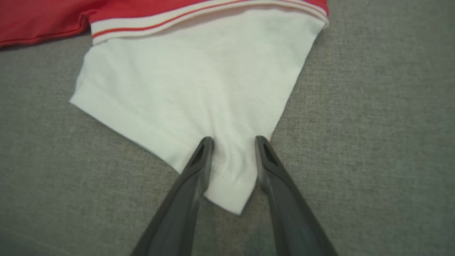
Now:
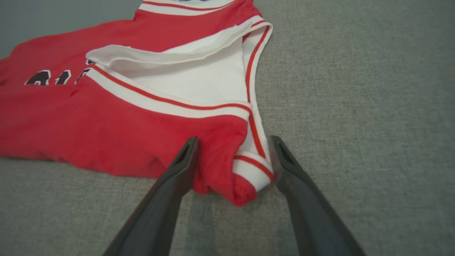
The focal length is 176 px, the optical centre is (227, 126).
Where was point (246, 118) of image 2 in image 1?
moved
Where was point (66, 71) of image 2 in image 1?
out of view
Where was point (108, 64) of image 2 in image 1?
out of view
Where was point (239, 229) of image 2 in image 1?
moved
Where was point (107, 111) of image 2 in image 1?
out of view
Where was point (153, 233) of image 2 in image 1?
on the gripper
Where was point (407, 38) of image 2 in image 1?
out of view
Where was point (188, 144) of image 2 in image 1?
on the gripper
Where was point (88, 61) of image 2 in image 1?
out of view
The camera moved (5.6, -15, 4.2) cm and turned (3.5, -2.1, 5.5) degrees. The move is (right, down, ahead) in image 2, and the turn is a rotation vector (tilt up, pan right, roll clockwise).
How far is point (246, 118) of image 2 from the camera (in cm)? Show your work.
Same point in image 1: it moved, so can't triangulate
Depth by eye ~ 11.3 cm
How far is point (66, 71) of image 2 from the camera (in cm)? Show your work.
Same point in image 1: out of view, so can't triangulate
Depth by eye ~ 19.0 cm
